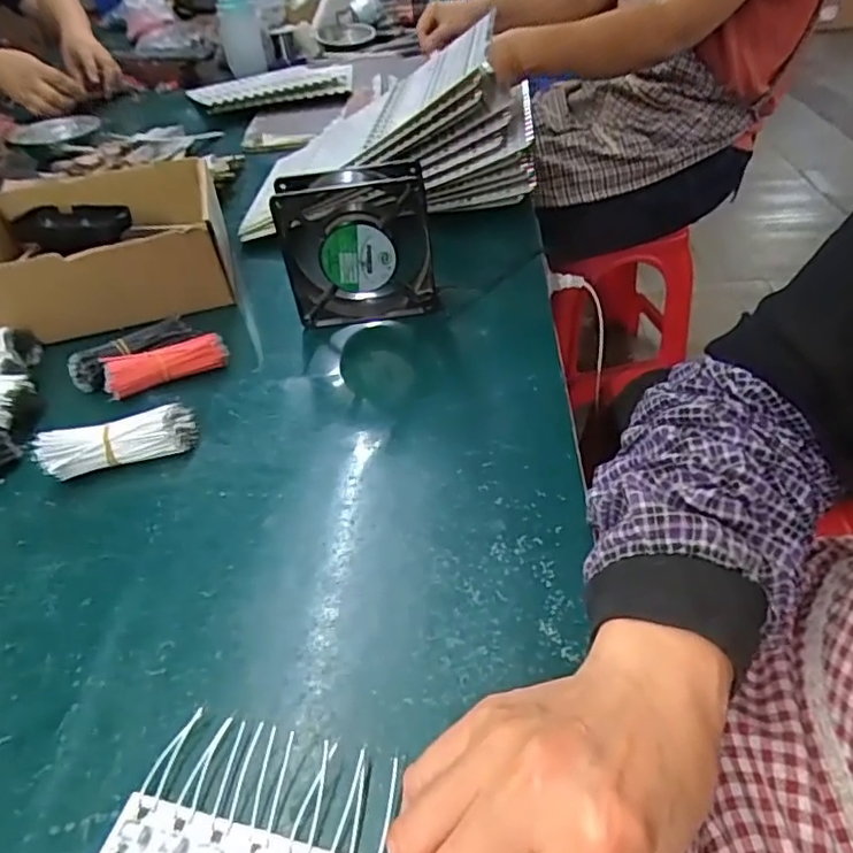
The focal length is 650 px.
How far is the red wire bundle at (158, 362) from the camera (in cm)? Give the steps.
Opposite edges: (104, 381), (228, 350)
Real size ≈ 10.4 cm
Size in the image = √((228 - 104)² + (381 - 350)²) = 128 px
Depth = focal length × real size / size in the image = 650 × 10.4 / 128 = 52.8 cm
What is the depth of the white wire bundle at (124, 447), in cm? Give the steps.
Opposite edges: (35, 461), (197, 425)
Real size ≈ 11.7 cm
Size in the image = √((197 - 35)² + (461 - 425)²) = 166 px
Depth = focal length × real size / size in the image = 650 × 11.7 / 166 = 45.8 cm
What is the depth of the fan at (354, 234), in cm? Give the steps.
Opposite edges: (282, 256), (429, 236)
Real size ≈ 12.6 cm
Size in the image = √((429 - 282)² + (256 - 236)²) = 148 px
Depth = focal length × real size / size in the image = 650 × 12.6 / 148 = 55.3 cm
